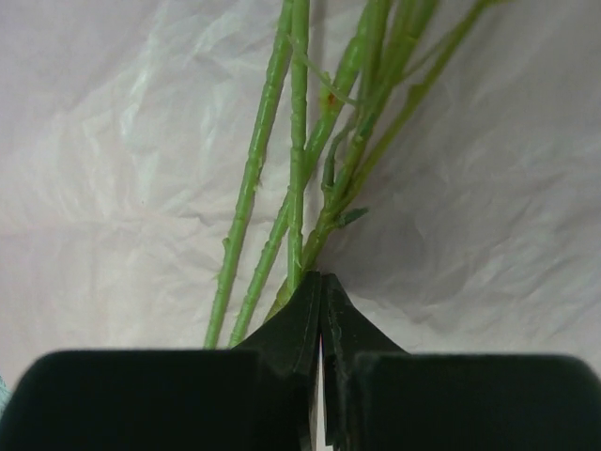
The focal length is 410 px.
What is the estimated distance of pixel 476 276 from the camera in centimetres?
12.7

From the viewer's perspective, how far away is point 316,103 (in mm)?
131

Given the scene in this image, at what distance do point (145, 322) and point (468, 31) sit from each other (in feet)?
0.608

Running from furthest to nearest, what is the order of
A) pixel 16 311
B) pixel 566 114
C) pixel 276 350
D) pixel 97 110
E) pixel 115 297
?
pixel 16 311 > pixel 115 297 > pixel 97 110 > pixel 566 114 > pixel 276 350

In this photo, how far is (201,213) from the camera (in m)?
0.166

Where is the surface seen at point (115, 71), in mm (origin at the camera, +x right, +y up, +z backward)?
(-72, 60, -162)

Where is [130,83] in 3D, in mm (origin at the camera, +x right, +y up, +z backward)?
(-65, 55, -161)

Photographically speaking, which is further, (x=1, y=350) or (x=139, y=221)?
(x=1, y=350)

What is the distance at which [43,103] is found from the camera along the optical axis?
0.606 feet

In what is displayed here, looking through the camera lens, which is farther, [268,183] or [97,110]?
[97,110]

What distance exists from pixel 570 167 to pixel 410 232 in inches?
1.92

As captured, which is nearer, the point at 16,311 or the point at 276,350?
the point at 276,350

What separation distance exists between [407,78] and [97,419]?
0.113 meters

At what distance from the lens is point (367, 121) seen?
0.409ft

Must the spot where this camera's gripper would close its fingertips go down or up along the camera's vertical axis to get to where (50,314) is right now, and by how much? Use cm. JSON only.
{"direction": "down", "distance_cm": 3.1}

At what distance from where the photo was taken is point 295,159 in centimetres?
13.8

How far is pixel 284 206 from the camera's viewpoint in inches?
5.81

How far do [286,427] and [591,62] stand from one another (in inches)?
4.35

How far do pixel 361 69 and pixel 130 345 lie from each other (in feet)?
0.587

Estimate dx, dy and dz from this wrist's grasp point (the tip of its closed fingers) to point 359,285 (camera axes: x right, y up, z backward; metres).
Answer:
(0.013, -0.001, 0.003)

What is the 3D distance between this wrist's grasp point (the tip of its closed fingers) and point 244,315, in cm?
4.3

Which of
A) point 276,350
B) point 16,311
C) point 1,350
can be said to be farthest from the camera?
point 1,350

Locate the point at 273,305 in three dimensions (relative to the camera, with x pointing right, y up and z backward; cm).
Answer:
(-1.1, -3.2, -16.4)

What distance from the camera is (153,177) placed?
17.1cm

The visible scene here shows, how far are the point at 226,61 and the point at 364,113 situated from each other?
5.3 centimetres

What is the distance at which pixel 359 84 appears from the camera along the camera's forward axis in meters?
0.122

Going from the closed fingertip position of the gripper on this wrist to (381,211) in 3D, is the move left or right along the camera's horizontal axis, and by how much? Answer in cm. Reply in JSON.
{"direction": "right", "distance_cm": 1.9}
